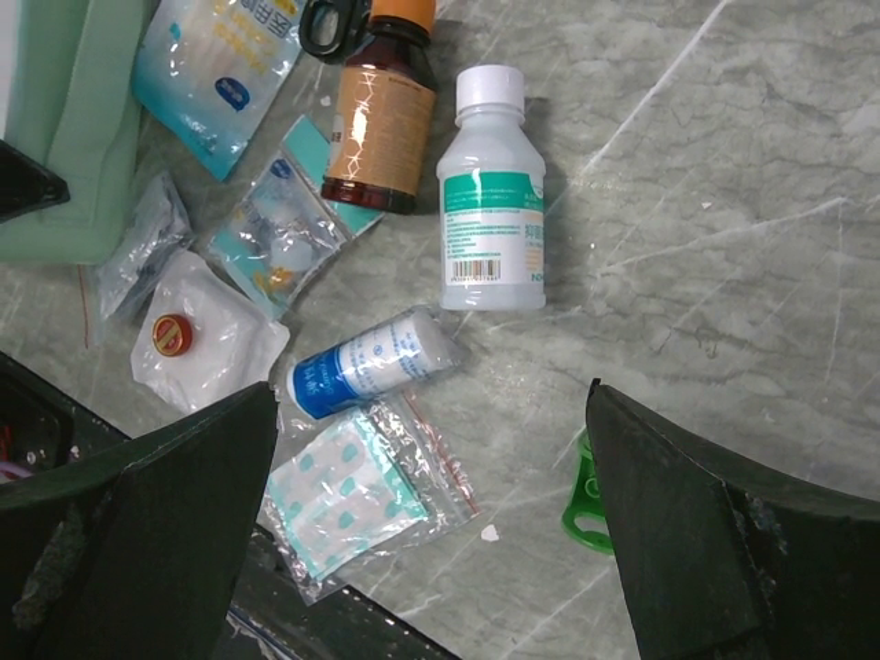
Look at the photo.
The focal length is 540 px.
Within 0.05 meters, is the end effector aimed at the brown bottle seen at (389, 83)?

Yep

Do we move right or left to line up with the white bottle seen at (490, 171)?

Right

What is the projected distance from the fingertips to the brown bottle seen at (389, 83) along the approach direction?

0.147 meters

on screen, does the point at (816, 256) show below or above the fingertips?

Above

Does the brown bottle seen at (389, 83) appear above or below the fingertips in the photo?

Above

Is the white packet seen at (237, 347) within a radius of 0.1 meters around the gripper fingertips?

Nope

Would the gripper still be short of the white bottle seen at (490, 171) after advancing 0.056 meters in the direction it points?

Yep

